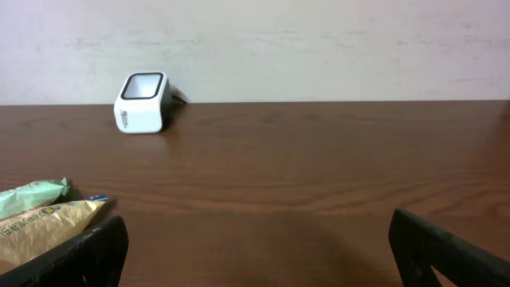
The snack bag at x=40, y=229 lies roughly 268 mm from the fingertips.
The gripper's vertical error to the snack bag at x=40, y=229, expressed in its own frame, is 113 mm down.
